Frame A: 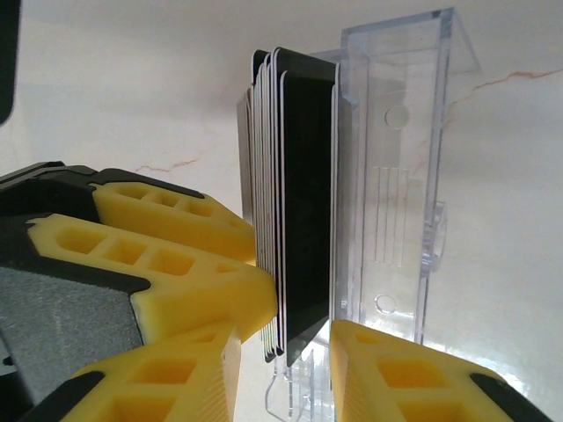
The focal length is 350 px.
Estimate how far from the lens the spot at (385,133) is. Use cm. The distance between the camera and the spot at (385,133) comes out to 17.0 cm.
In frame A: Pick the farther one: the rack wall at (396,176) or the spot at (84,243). Of the rack wall at (396,176) and the spot at (84,243), the camera is farther from the rack wall at (396,176).
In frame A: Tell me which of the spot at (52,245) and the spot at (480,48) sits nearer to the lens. Between the spot at (52,245) and the spot at (480,48), the one more in the foreground is the spot at (52,245).
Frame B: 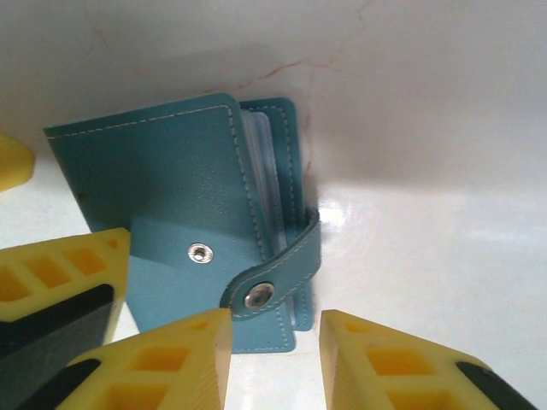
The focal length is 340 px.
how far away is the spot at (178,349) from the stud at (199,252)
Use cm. The segment joining the stud at (199,252) and the spot at (178,349) has a length of 5.1 cm.
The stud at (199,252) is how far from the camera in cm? Looking through the camera, the stud at (199,252) is about 11.9 cm away.
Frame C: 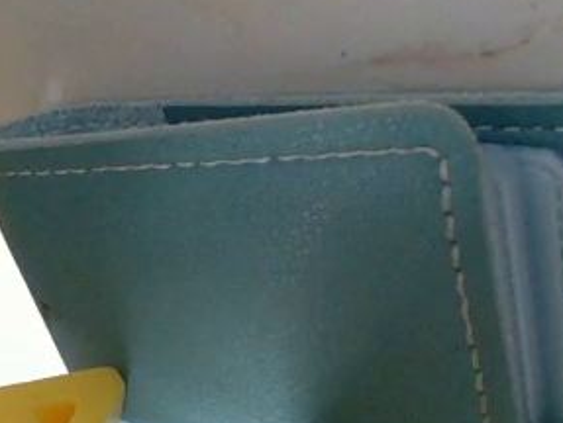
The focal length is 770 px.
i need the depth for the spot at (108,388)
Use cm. In camera coordinates, the spot at (108,388) has a depth of 9.9 cm.
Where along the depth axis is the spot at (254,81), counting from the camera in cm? From where the picture was taken, the spot at (254,81) is about 9.0 cm away.
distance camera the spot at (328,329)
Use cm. The spot at (328,329) appears at a camera distance of 8.0 cm.
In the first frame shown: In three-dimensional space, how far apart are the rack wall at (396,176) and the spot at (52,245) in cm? Between the rack wall at (396,176) and the spot at (52,245), the distance is 14.7 cm.
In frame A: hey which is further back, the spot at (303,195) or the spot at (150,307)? Of the spot at (303,195) and the spot at (150,307), the more remote from the camera is the spot at (303,195).
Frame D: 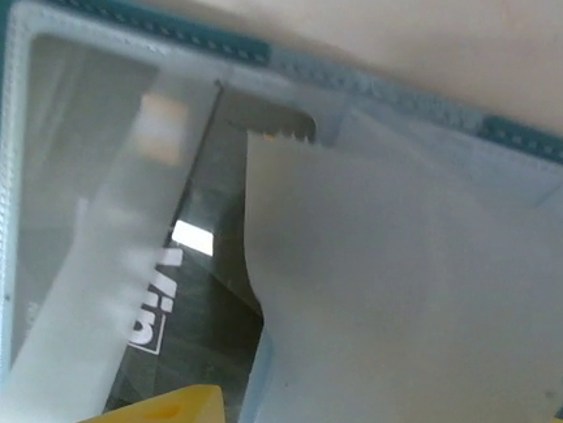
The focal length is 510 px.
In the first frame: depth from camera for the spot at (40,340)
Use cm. The spot at (40,340) lies at roughly 7.8 cm from the camera.
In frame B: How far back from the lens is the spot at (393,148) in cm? The spot at (393,148) appears at a camera distance of 11.7 cm.
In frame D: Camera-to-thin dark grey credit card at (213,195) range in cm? The thin dark grey credit card at (213,195) appears at a camera distance of 10.3 cm.
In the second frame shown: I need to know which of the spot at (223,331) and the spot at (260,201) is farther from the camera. Between the spot at (223,331) and the spot at (260,201), the greater distance from the camera belongs to the spot at (260,201).
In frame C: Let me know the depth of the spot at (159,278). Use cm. From where the picture was taken, the spot at (159,278) is about 8.9 cm away.
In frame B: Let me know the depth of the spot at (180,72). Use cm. The distance between the camera and the spot at (180,72) comes out to 11.1 cm.
